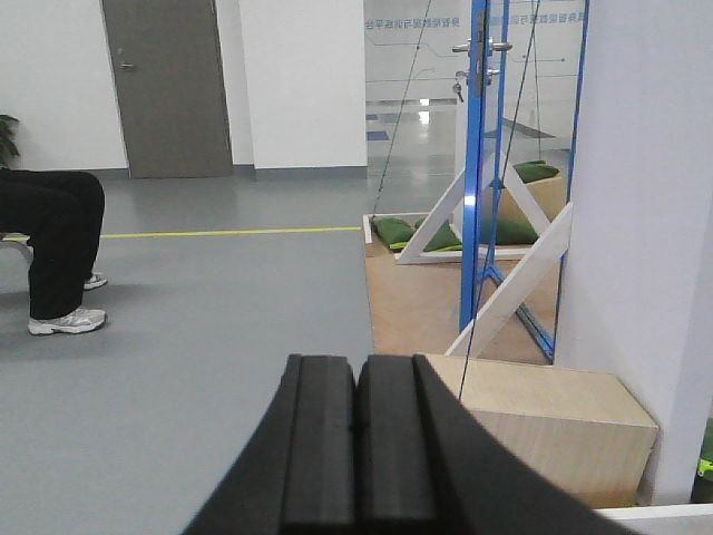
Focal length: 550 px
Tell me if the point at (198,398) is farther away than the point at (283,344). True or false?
false
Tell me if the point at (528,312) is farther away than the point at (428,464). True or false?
true
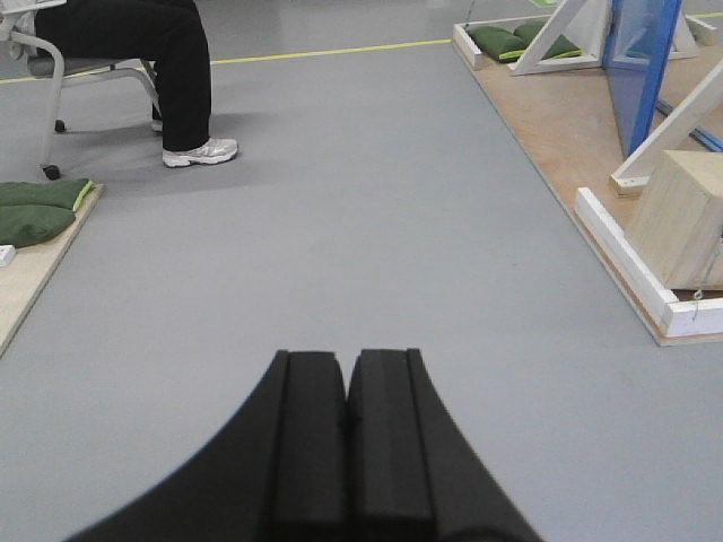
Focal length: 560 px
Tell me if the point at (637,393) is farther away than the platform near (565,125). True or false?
false
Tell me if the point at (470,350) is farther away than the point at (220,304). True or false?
false
